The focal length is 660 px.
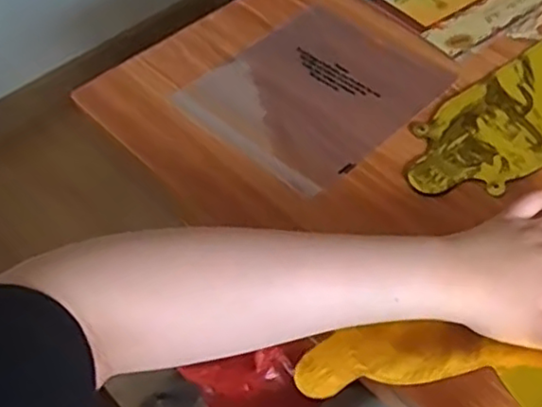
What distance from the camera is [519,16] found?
649mm

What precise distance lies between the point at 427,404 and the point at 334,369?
6.8 centimetres

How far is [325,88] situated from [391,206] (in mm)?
157

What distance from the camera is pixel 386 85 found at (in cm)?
62.2

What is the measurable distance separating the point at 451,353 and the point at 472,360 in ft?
0.052

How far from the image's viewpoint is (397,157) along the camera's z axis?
1.834 feet

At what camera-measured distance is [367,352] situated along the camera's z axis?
456 millimetres

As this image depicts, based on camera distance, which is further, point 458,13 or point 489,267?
point 458,13

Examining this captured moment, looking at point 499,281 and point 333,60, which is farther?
point 333,60

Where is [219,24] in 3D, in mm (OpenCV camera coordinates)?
(-46, -187, 753)

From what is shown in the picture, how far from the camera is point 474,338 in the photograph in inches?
17.32

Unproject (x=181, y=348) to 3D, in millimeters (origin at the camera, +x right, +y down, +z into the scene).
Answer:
(-53, 90, 419)

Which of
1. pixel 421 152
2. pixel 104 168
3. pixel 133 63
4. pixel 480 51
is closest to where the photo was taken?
pixel 421 152

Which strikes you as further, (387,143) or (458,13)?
(458,13)

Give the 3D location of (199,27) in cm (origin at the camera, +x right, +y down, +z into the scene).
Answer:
(-6.7, -18.2, 75.3)

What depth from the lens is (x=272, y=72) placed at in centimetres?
66.8

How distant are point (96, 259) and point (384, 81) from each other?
332mm

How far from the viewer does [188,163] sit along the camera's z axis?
25.13 inches

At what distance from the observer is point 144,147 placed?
65.5cm

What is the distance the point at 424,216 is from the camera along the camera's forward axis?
1.739 feet

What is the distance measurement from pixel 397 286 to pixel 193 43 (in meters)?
0.441

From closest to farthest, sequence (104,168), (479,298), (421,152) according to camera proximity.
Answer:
(479,298) < (421,152) < (104,168)

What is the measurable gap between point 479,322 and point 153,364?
208 mm
